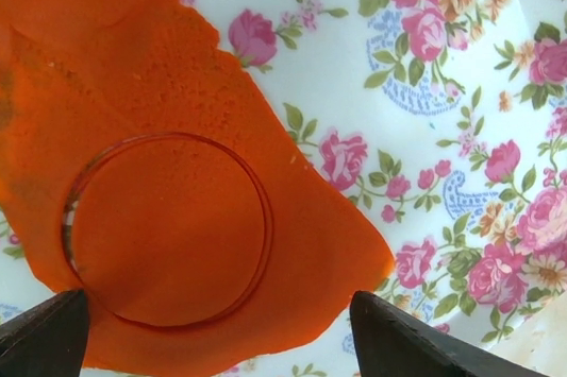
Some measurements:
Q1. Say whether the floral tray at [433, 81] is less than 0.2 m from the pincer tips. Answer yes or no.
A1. yes

